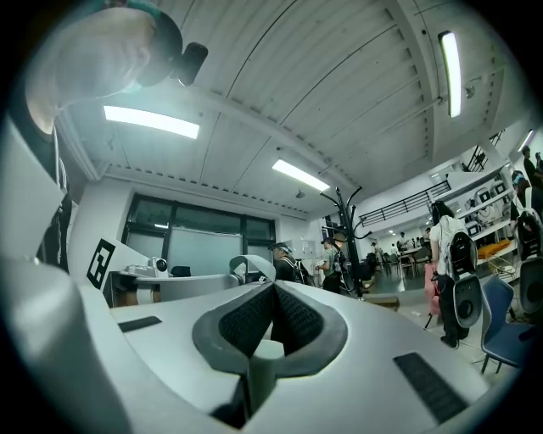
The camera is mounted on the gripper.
[INFO] depth reading for the coat rack at pixel 350,242: 0.7 meters
[INFO] distance between pixel 176,122 and the coat rack at pixel 350,242: 1.9 meters
[INFO] pixel 326,148 camera distance: 1.8 meters
